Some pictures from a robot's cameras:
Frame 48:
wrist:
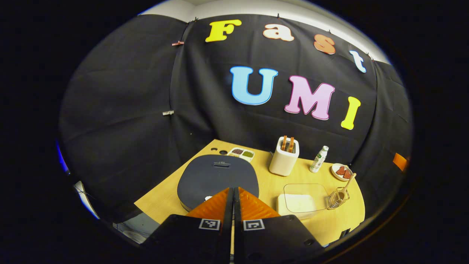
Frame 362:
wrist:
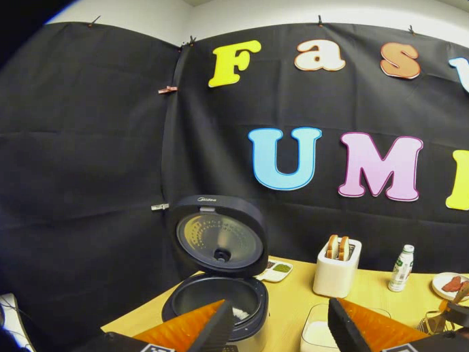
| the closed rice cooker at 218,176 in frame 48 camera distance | 340mm |
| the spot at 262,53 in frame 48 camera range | 654mm |
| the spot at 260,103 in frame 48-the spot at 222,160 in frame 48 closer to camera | The spot at 222,160 in frame 48 |
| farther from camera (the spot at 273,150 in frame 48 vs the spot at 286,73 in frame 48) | The spot at 273,150 in frame 48 |
